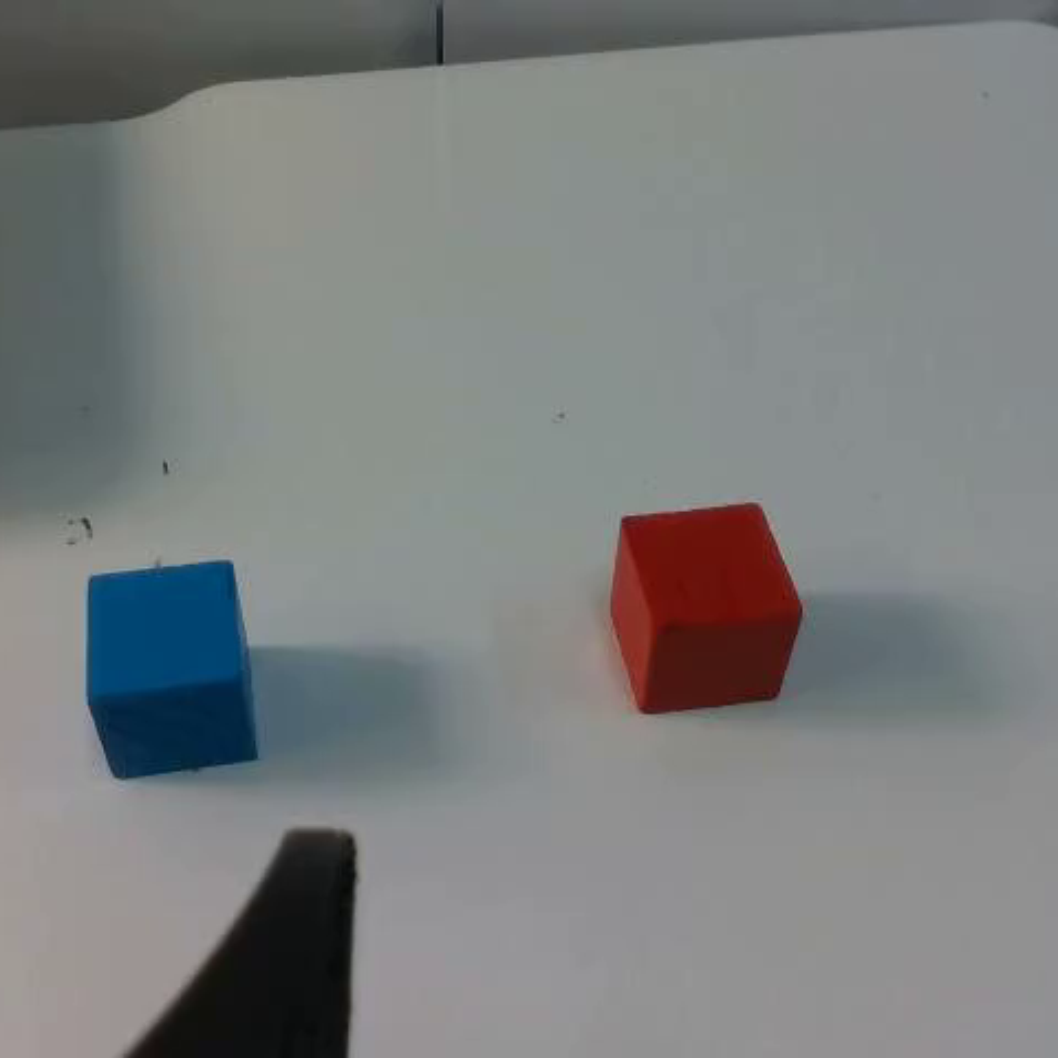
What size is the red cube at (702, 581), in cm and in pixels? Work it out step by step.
Physical size: about 6.7 cm
Opposite edges: (694, 510), (717, 705)
Apparent size = sqrt((717 - 694)^2 + (705 - 510)^2) = 196 px
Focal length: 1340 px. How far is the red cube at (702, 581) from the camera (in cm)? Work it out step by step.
Distance from the camera = focal length * physical size / apparent size = 1340 * 6.7 / 196 = 45.8 cm
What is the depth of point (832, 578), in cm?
50.1
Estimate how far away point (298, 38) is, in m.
0.77
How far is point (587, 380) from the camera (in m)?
0.58
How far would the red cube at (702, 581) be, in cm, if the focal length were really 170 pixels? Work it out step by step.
Distance from the camera = focal length * physical size / apparent size = 170 * 6.7 / 196 = 5.8 cm
